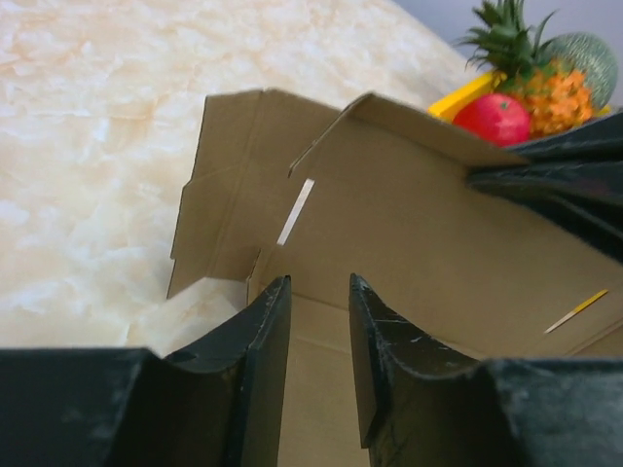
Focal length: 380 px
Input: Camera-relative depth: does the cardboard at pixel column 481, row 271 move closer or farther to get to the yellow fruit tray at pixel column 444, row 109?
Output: Farther.
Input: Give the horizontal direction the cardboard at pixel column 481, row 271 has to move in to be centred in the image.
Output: Left.
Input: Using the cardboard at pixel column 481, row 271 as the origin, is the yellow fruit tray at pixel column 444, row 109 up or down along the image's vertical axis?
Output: Up.
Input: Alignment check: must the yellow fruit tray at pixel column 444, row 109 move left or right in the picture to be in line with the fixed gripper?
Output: Left.
